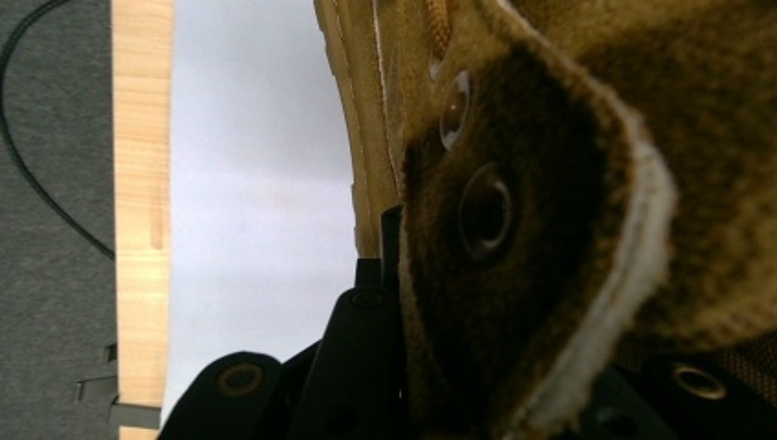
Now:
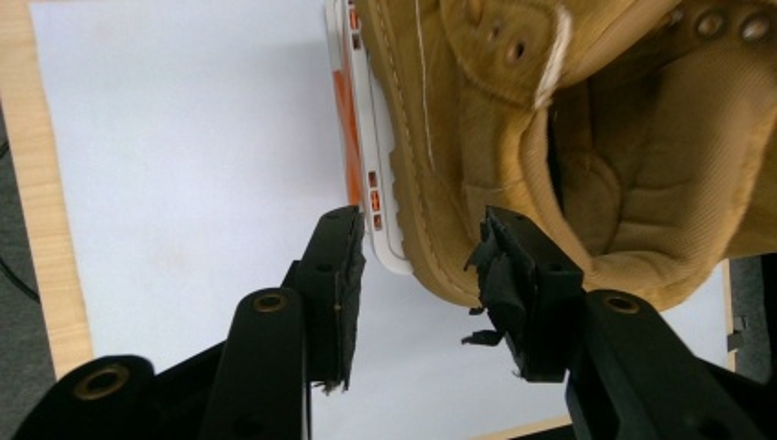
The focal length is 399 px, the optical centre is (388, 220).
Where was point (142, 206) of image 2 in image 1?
[258, 131]
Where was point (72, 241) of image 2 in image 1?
[165, 152]
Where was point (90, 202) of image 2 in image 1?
[200, 112]
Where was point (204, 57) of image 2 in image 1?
out of view
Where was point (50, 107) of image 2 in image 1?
out of view
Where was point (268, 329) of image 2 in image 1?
on the gripper
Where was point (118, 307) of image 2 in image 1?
[206, 241]
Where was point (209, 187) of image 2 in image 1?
[340, 128]
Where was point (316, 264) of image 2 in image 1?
on the gripper
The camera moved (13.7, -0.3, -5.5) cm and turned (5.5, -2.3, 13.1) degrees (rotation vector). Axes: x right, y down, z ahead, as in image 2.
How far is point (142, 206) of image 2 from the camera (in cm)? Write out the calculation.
Match in image 1: (258, 131)
Lens distortion: small
Without the rotation = (258, 131) rotated by (-5.5, 2.3, -13.1) degrees = (265, 200)
Disparity in x = 265 - 142 = 123 px
Pixels from centre = 265 - 388 = -123 px
Depth = (focal length * move right - pixels from centre * move ahead) / disparity = (399 * 13.7 - (-123) * (-5.5)) / 123 = (5466.3 - 676.5) / 123 = 4789.8 / 123 = 38.9 cm
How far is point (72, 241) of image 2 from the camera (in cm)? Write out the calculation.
Match in image 1: (165, 152)
Lens distortion: small
Without the rotation = (165, 152) rotated by (-5.5, 2.3, -13.1) degrees = (182, 240)
Disparity in x = 182 - 72 = 110 px
Pixels from centre = 182 - 388 = -206 px
Depth = (focal length * move right - pixels from centre * move ahead) / disparity = (399 * 13.7 - (-206) * (-5.5)) / 110 = (5466.3 - 1133) / 110 = 4333.3 / 110 = 39.4 cm
